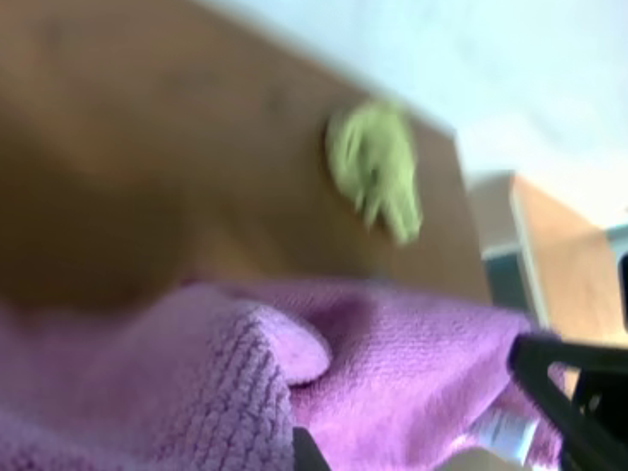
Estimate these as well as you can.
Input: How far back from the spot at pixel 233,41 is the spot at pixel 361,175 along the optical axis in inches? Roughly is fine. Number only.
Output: 4
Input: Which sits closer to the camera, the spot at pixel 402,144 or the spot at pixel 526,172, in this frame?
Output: spot at pixel 402,144
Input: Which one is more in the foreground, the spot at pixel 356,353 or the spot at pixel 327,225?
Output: spot at pixel 356,353
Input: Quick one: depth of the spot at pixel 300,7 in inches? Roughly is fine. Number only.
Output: 23
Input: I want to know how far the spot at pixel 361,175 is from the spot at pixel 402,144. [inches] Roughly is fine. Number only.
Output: 3
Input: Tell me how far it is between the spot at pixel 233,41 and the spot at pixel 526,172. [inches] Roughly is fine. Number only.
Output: 38
